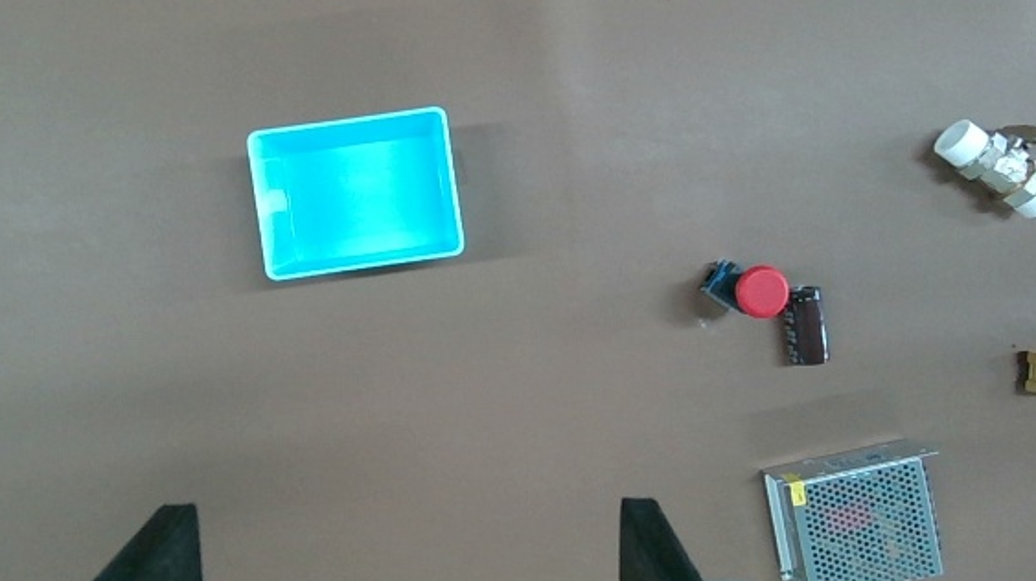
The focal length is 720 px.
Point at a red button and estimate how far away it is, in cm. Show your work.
Location: (760, 291)
Edge pixels: (735, 291), (788, 291)
Apparent span = 788 - 735 = 53 px
Physical span ≈ 3.9 cm
Depth = focal length * physical span / apparent span = 720 * 3.9 / 53 = 53.0 cm
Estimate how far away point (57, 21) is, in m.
0.575
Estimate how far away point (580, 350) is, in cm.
58.9
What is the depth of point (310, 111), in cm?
58.1
